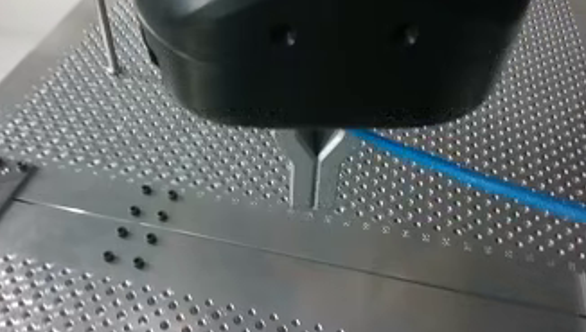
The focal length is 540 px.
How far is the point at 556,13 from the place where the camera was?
0.898m

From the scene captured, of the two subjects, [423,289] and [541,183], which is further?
[541,183]

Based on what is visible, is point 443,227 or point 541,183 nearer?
point 443,227

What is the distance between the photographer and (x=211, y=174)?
60.3cm

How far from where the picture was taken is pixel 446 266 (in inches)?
21.08

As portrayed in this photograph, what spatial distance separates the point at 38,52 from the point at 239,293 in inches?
18.95

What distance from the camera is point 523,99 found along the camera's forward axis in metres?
0.730

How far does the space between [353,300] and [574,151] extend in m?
0.350

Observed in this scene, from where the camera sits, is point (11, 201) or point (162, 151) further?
point (162, 151)

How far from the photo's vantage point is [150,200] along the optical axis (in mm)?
572

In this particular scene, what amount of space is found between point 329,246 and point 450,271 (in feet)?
0.383

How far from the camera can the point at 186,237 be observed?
0.541 m

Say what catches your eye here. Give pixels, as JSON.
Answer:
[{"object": "cable", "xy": [504, 192]}]

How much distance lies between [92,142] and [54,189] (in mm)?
78

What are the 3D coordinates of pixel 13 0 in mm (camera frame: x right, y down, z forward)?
(-962, -570, 1855)

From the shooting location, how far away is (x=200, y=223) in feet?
1.818

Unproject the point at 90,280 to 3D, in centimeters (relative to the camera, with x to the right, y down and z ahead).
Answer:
(-18.7, 10.6, 49.9)

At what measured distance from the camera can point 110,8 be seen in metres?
0.844
